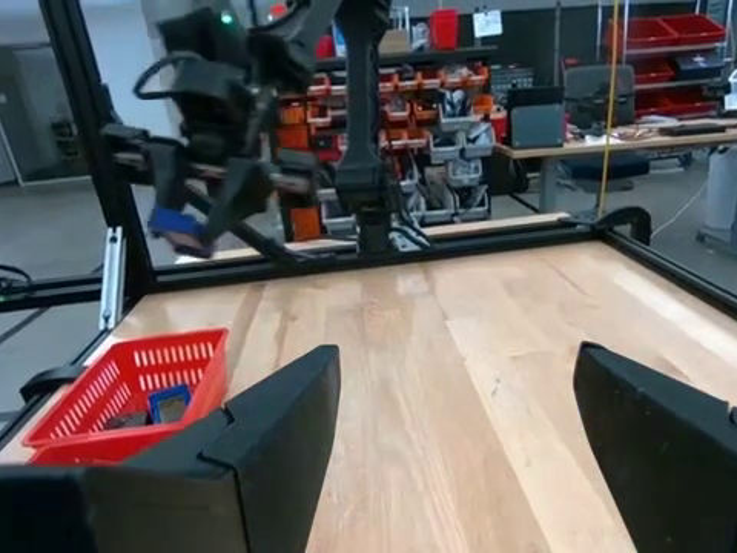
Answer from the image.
Is point [28, 69] less than 700 centimeters from the camera? Return a boolean.
true

Is point [146, 180] less than 30 centimeters from the camera? Return a boolean.
false

Is point [366, 321] less than 37 centimeters from the camera? Return a boolean.
false

Is point [380, 360] less than 100 centimeters from the camera? Return a boolean.
true

Is point [696, 201] less than 800 centimeters from the camera? Return a boolean.
true

Is point [711, 386] less than 23 centimeters from the camera? Return a boolean.
false

please estimate depth for point [470, 154]
[centimeters]
229.7 centimeters from the camera.

